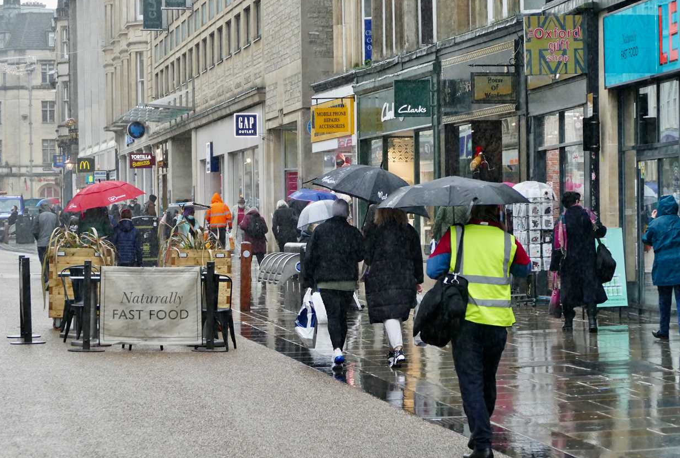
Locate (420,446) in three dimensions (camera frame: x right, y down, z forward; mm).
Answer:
(520, 1412, 8151)

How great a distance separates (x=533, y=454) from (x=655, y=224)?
274 inches

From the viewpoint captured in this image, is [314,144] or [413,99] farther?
[314,144]

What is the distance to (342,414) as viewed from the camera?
9.40m

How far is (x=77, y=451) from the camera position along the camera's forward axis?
7.89 meters

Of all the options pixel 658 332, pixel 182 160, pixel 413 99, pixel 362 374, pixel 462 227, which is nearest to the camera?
pixel 462 227

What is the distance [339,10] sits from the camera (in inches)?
1246

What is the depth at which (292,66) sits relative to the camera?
35.3m

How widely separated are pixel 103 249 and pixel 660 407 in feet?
28.4

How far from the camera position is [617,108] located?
17803mm

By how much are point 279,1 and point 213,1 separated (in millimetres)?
11319

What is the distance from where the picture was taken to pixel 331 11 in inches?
1358

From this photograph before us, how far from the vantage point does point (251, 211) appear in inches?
1044

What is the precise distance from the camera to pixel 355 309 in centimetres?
1904

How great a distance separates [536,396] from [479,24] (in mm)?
13413

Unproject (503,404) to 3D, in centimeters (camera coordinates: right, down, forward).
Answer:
(128, 138, 982)

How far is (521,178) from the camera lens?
67.2 ft

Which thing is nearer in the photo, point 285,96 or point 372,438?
point 372,438

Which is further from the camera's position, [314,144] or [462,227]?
[314,144]

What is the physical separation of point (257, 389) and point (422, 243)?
15.4 m

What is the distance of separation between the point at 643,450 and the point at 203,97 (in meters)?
43.0

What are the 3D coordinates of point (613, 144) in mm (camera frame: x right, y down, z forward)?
(3889, -1195, 17802)

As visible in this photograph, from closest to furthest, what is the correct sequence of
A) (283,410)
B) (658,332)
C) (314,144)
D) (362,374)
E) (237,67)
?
1. (283,410)
2. (362,374)
3. (658,332)
4. (314,144)
5. (237,67)
